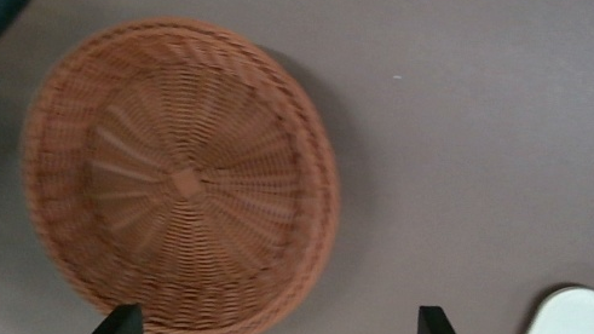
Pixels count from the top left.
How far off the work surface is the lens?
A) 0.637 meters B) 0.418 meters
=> B
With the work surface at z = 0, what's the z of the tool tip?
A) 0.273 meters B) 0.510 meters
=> A
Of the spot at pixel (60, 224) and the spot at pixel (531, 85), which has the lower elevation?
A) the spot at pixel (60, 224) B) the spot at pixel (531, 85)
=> B
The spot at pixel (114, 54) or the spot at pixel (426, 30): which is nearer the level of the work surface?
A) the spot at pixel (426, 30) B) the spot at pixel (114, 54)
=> A
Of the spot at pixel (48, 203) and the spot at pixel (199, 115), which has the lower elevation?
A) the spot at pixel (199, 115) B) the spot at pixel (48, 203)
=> A
